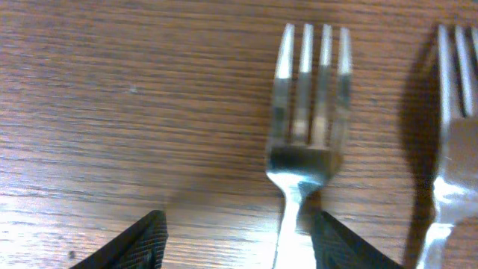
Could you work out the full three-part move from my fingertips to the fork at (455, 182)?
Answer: right: 7.1 cm, then up: 2.5 cm, then back: 0.7 cm
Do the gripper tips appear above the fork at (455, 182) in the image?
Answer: no
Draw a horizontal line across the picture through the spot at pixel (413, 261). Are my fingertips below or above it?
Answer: above
